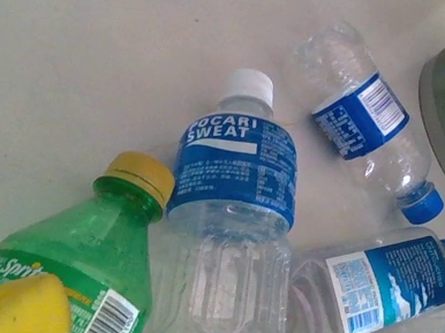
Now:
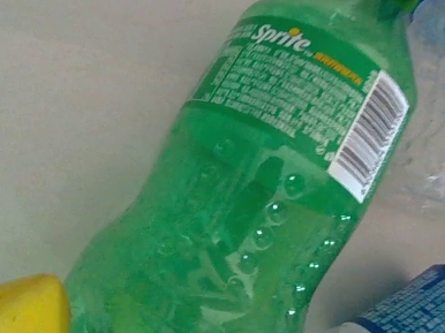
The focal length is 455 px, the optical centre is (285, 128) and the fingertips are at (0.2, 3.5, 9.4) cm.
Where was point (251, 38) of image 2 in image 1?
[0, 271]
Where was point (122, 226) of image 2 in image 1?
out of view
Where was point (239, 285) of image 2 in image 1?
out of view
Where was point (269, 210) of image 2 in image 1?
out of view
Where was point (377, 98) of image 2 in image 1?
[106, 312]
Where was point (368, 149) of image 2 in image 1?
out of view
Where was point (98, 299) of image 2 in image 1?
out of view
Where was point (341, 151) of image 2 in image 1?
out of view
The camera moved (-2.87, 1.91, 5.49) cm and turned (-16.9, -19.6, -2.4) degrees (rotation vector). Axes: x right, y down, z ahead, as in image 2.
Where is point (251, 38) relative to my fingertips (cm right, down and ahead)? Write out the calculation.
Match in image 1: (0, 271)
Lens distortion: small
Corrected for the turn = (0, 271) rotated by (16.9, 19.6, 2.4) degrees = (190, 115)
Shift in y = 115 - 38 = 77 px
Pixels from centre = 115 - 128 = -13 px
Depth = (focal length * move down - pixels from centre * move ahead) / shift = (455 * 1.91 - (-13) * 5.49) / 77 = (869.05 - (-71.37)) / 77 = 940.42 / 77 = 12.2 cm
Right of the camera = (x - centre x) * depth / focal length = (251 - 285) * 12.2 / 455 = -0.9 cm
Down from the camera = (y - centre y) * depth / focal length = (38 - 128) * 12.2 / 455 = -2.4 cm
Offset = (right, down, depth) - fingertips = (-0.9, -2.4, 12.2) - (0.2, 3.5, 9.4) = (-1.1, -5.9, 2.8) cm
Is that point where the fingertips would close? no
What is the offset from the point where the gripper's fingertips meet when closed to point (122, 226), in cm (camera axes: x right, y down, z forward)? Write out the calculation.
Match in image 1: out of view, so can't triangulate
Depth: about 11.0 cm
Right of the camera = (x - centre x) * depth / focal length = (122 - 285) * 11.0 / 455 = -3.9 cm
Down from the camera = (y - centre y) * depth / focal length = (226 - 128) * 11.0 / 455 = 2.4 cm
Offset = (right, down, depth) - fingertips = (-3.9, 2.4, 11.0) - (0.2, 3.5, 9.4) = (-4.1, -1.1, 1.6) cm
Is that point where the fingertips would close? no
